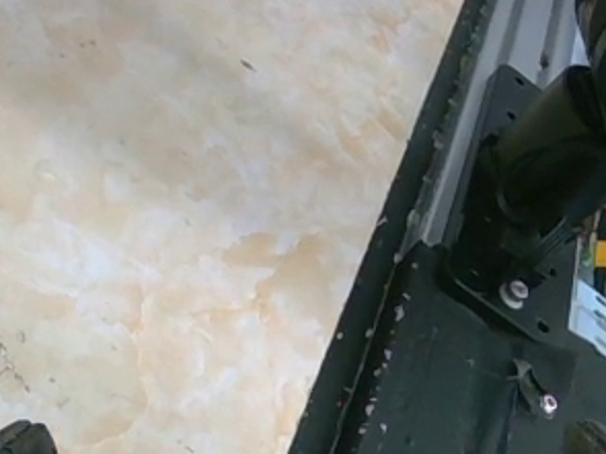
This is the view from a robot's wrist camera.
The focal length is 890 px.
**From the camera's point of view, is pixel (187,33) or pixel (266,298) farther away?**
My answer is pixel (187,33).

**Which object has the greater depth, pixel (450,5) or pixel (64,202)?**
Pixel (450,5).

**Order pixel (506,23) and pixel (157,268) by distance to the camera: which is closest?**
It's pixel (157,268).

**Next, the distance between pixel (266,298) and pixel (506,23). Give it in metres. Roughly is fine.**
About 0.33 m apart.

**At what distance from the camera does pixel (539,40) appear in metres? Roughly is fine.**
Roughly 0.60 m.

